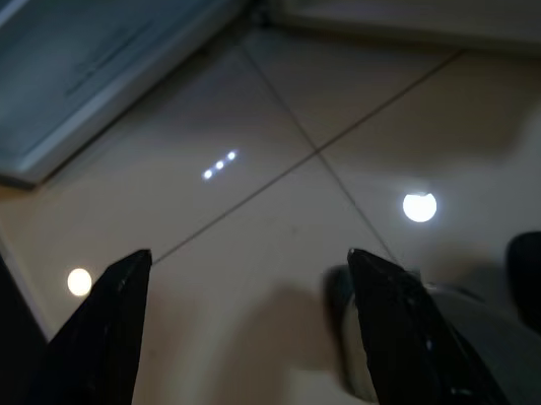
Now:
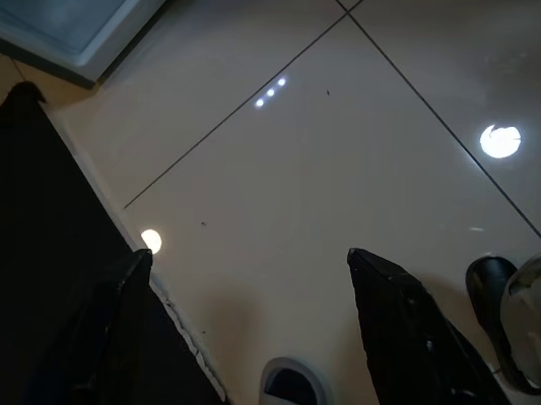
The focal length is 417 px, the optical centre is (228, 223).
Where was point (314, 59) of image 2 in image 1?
[279, 193]
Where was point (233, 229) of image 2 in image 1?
[184, 364]
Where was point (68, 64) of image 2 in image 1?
[5, 170]
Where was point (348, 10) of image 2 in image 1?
[317, 149]
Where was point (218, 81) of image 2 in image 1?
[176, 200]
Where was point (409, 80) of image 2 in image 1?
[374, 230]
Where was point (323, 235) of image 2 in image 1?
[281, 381]
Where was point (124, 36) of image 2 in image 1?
[74, 141]
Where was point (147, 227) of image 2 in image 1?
hidden
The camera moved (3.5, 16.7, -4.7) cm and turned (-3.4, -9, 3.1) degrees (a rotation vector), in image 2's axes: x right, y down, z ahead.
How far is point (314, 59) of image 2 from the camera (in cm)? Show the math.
Same point in image 1: (279, 193)
Lens distortion: small
Without the rotation = (279, 193) rotated by (3.4, 9, -3.1) degrees = (345, 162)
Shift in y = 162 - 59 = 103 px
Pixels from centre = 162 - 223 = -61 px
Depth = (focal length · move down - pixels from centre · move ahead) / shift = (417 · 16.7 - (-61) · (-4.7)) / 103 = (6963.9 - 286.7) / 103 = 6677.2 / 103 = 64.8 cm
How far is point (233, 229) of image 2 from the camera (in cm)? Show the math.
Same point in image 1: (184, 364)
Lens distortion: small
Without the rotation = (184, 364) rotated by (3.4, 9, -3.1) degrees = (257, 337)
Shift in y = 337 - 229 = 108 px
Pixels from centre = 337 - 223 = 114 px
Depth = (focal length · move down - pixels from centre · move ahead) / shift = (417 · 16.7 - 114 · (-4.7)) / 108 = (6963.9 - (-535.8)) / 108 = 7499.7 / 108 = 69.4 cm
